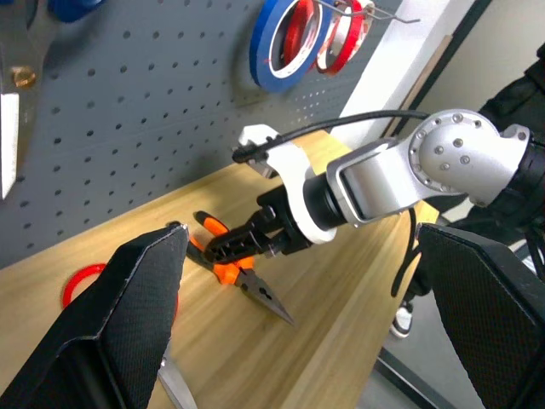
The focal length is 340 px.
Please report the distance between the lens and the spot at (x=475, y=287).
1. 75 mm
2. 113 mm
1. 75 mm

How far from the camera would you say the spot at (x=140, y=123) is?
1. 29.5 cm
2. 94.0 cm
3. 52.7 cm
1. 29.5 cm

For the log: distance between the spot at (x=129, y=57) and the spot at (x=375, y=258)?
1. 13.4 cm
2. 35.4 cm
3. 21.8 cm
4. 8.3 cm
2. 35.4 cm

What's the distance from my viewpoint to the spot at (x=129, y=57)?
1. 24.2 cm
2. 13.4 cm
1. 24.2 cm

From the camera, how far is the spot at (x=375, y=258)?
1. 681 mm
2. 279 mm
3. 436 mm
3. 436 mm

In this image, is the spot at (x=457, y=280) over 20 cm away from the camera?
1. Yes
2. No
2. No

